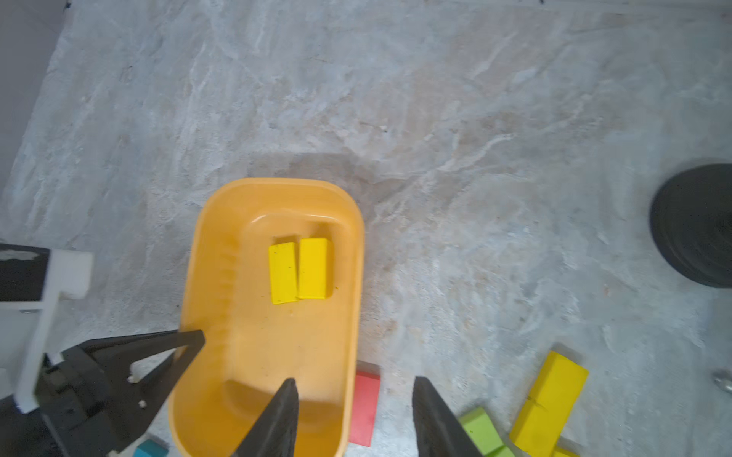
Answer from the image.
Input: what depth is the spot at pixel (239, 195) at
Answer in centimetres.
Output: Approximately 26.9 centimetres.
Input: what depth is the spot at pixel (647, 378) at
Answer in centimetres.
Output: Approximately 24.6 centimetres.
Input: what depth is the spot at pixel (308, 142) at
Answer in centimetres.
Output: Approximately 32.9 centimetres.
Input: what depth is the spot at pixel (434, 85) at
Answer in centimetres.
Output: Approximately 32.0 centimetres.
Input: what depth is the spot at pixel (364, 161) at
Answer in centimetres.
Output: Approximately 31.5 centimetres.
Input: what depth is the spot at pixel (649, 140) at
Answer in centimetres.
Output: Approximately 27.7 centimetres.
